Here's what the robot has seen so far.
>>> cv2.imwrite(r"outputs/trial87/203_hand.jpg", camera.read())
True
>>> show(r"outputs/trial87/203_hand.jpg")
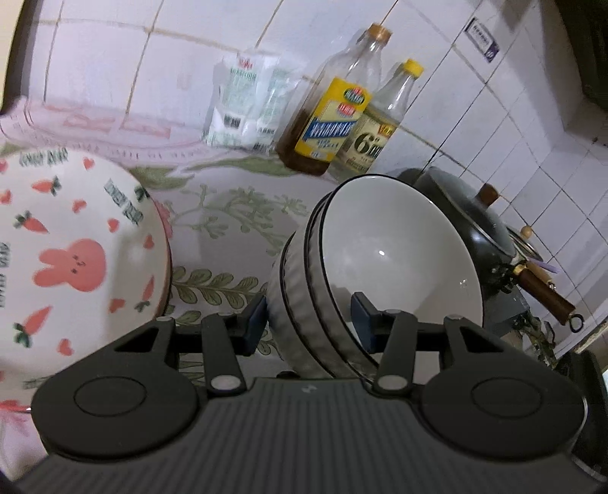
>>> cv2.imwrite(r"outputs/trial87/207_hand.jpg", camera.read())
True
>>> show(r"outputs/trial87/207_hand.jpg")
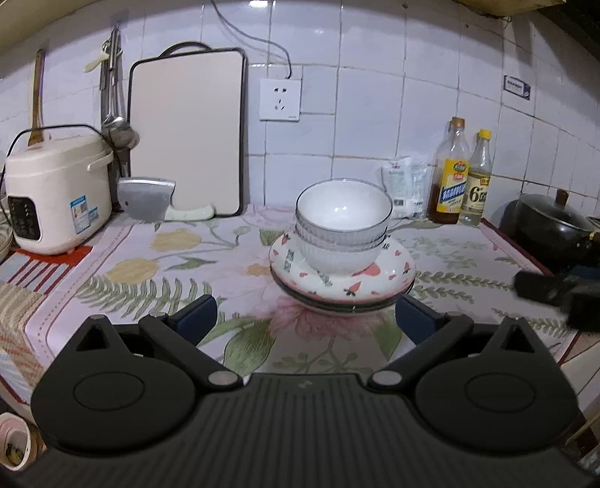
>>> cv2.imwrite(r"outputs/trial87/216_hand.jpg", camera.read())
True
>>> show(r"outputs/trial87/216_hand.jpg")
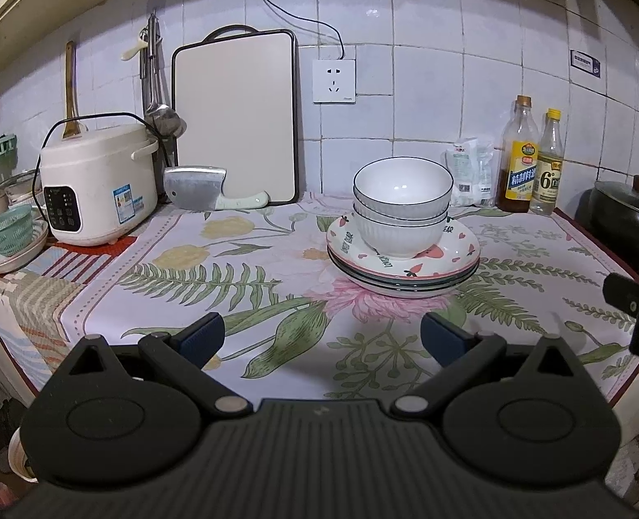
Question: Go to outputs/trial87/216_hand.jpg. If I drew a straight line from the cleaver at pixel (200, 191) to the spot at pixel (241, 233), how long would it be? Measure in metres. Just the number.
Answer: 0.181

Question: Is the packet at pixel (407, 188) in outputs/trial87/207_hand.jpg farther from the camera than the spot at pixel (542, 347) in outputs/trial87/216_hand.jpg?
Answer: Yes.

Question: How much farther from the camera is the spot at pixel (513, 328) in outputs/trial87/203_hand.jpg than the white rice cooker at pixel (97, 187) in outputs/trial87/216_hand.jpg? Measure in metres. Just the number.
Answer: 0.263

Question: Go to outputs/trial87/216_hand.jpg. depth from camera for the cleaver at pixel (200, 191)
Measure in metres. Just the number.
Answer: 0.612

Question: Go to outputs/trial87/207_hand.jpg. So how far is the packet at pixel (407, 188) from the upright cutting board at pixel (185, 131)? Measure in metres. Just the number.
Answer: 0.506

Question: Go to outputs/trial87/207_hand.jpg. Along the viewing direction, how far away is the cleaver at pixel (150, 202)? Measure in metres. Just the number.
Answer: 0.558

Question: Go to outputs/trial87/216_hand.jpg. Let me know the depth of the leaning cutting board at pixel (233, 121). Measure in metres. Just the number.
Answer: 0.566

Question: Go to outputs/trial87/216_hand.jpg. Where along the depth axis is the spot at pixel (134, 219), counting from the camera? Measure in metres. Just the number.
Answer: 0.525

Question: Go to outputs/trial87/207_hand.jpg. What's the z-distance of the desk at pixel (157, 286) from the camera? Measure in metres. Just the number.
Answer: 0.367

